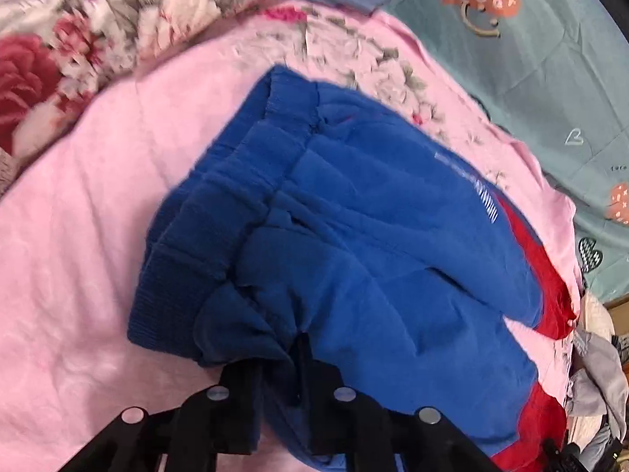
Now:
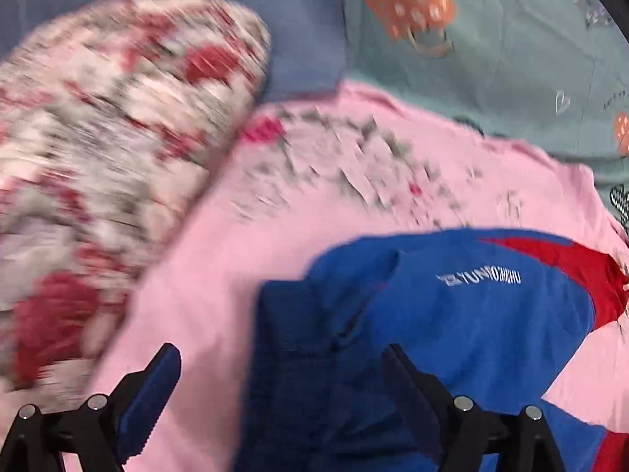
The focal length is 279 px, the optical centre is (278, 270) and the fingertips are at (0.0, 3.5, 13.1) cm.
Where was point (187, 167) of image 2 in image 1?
[205, 1]
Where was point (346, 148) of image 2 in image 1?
[363, 57]
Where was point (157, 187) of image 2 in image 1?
[170, 1]
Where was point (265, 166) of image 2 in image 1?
[280, 35]
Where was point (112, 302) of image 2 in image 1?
[69, 98]
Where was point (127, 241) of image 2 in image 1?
[118, 35]
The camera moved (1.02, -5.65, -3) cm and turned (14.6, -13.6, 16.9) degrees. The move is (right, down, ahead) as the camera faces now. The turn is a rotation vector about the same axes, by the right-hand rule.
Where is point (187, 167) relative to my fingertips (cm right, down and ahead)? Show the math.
Match in image 1: (205, 1)
Lens distortion: too large to triangulate
Estimated depth: about 22.8 cm
Right of the camera: about -8.1 cm
Down from the camera: about -9.2 cm
Offset = (right, down, depth) - fingertips = (-8.1, -9.2, 22.8) - (0.0, 3.5, 13.1) = (-8.1, -12.7, 9.7) cm
If I closed now, would that point be between the fingertips? no
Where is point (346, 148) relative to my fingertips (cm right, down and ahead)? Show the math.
Match in image 1: (363, 57)
Lens distortion: too large to triangulate
Estimated depth: about 29.2 cm
Right of the camera: about 7.8 cm
Down from the camera: about -14.0 cm
Offset = (right, down, depth) - fingertips = (7.8, -14.0, 29.2) - (0.0, 3.5, 13.1) = (7.8, -17.5, 16.1) cm
If I closed now, would that point be between the fingertips? no
